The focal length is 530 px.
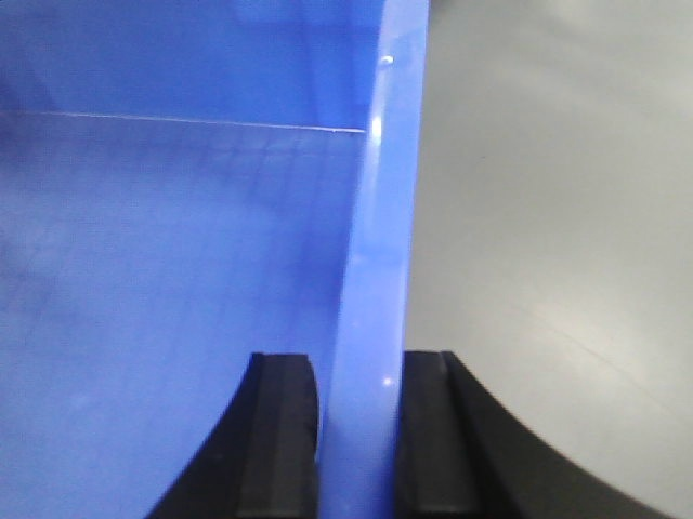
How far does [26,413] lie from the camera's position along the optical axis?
0.287m

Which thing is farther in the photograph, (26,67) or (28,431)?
(26,67)

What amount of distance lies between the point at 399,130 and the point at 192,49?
243 millimetres

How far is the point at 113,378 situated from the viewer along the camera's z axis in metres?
0.271

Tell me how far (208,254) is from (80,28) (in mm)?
175

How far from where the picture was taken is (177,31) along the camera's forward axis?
0.349m

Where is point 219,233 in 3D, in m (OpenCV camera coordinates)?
(-0.075, -0.005, 0.322)

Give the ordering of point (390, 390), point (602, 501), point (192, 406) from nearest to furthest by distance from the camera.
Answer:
point (602, 501) < point (390, 390) < point (192, 406)

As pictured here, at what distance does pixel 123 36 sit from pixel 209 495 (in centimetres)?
35.1

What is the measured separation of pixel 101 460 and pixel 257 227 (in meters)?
0.144

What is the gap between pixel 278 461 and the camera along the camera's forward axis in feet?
0.266

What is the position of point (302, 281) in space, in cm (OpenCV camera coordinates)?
(-2.6, 2.4, 32.4)

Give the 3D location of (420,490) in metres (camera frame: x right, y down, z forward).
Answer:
(0.011, 0.036, 0.078)

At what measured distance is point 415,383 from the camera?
10.4 cm

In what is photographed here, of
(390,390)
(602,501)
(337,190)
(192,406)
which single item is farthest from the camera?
(337,190)

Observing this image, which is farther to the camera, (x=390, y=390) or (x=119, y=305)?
(x=119, y=305)

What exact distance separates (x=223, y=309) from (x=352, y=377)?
0.196 meters

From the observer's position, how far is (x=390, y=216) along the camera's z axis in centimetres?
12.9

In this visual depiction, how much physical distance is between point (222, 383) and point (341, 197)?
140 mm

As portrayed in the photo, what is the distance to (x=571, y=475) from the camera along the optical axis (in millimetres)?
71

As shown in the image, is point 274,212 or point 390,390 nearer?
point 390,390

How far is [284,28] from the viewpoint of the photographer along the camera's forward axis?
0.331 meters

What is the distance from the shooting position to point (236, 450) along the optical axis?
0.082 meters
